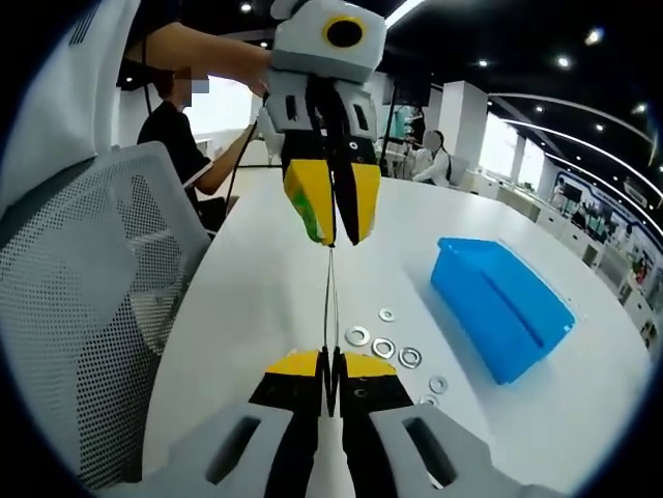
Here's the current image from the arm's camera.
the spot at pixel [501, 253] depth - 23.7 centimetres
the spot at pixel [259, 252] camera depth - 25.4 centimetres
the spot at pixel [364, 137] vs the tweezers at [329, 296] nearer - the spot at pixel [364, 137]
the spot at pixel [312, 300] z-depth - 19.8 centimetres
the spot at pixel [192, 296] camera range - 17.6 centimetres
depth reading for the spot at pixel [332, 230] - 10.8 centimetres
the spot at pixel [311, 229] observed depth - 11.3 centimetres
